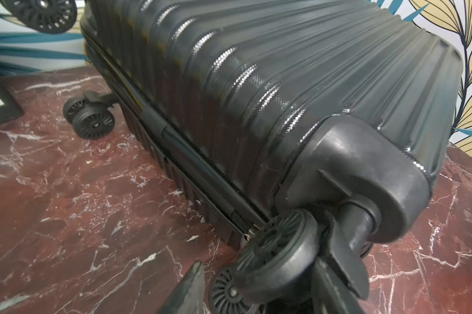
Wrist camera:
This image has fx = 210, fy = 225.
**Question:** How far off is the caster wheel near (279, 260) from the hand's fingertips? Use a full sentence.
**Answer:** From the end effector fingertips to the caster wheel near (279, 260) it is 1.3 cm.

